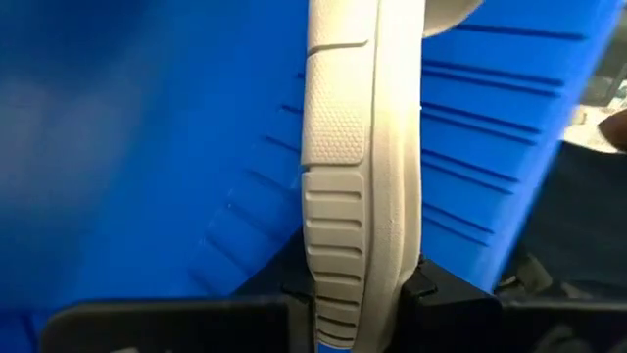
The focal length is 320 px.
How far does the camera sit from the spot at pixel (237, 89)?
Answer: 23.8 cm
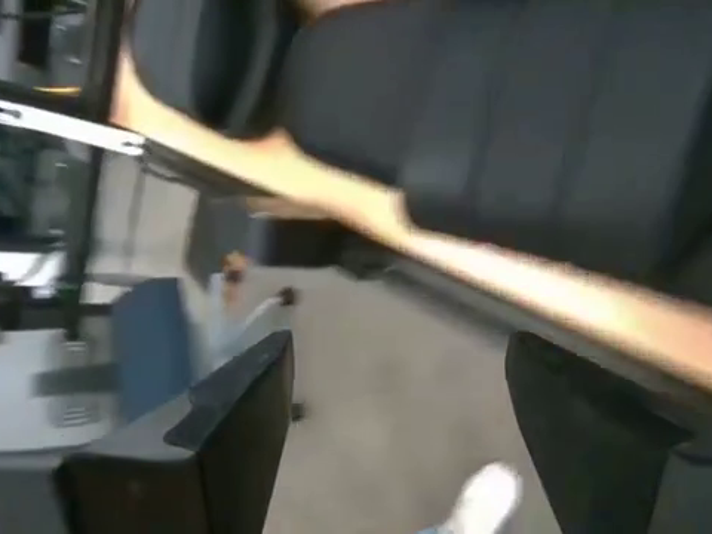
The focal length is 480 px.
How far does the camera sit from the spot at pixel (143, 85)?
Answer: 35.0 cm
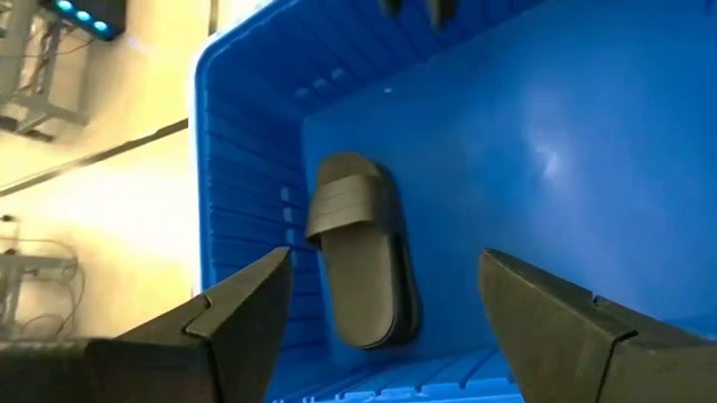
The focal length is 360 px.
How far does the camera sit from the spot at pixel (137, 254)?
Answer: 219.5 cm
